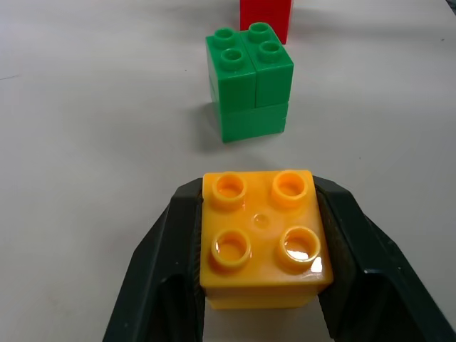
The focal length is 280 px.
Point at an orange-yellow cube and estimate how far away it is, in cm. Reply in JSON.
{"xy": [260, 239], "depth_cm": 7.2}
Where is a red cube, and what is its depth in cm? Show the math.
Pixel: (265, 13)
Endpoints: (240, 22), (289, 22)
Size in pixels = 289 − 240 = 49 px
True size ≈ 3.0 cm
Depth = focal length × true size ÷ size in pixels = 280 × 3.0 ÷ 49 = 17.1 cm
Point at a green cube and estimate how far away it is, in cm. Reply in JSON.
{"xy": [249, 81], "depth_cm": 11.0}
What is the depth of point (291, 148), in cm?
13.1
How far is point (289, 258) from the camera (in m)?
0.065
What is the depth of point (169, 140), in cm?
13.3
